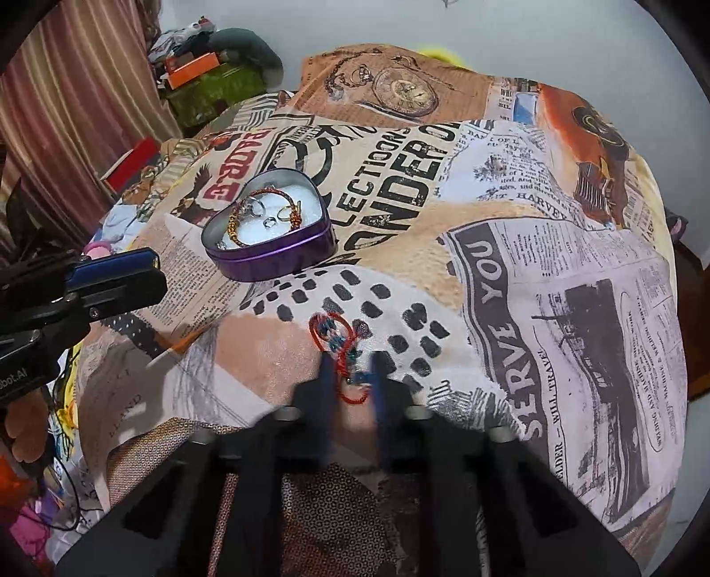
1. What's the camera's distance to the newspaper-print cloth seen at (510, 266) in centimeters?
14.1 cm, roughly.
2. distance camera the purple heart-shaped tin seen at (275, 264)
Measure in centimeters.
It's 18.6 cm away.
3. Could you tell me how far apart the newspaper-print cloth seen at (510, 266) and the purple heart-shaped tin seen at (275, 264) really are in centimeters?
15.3 cm or so.
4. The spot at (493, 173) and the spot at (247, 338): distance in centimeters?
approx 23.8 cm
